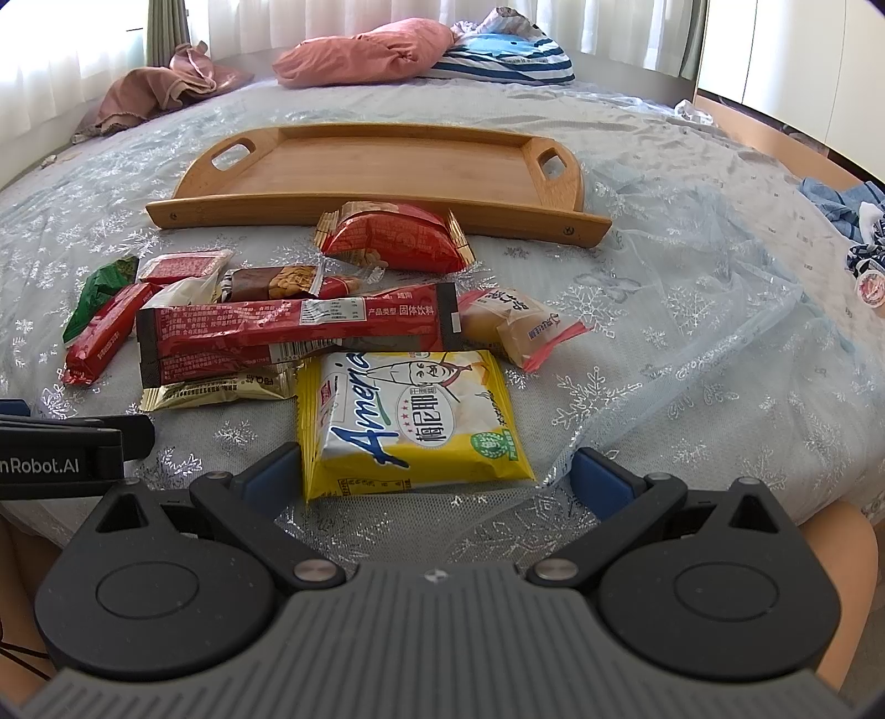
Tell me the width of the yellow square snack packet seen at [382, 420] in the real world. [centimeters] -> around 8.2 centimeters
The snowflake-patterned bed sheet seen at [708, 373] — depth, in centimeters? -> around 16.8 centimeters
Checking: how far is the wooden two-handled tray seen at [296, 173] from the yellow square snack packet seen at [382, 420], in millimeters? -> around 318 millimeters
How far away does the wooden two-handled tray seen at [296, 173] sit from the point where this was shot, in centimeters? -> around 35.9 centimeters
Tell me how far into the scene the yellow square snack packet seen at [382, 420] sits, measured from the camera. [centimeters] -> around 14.0 centimeters
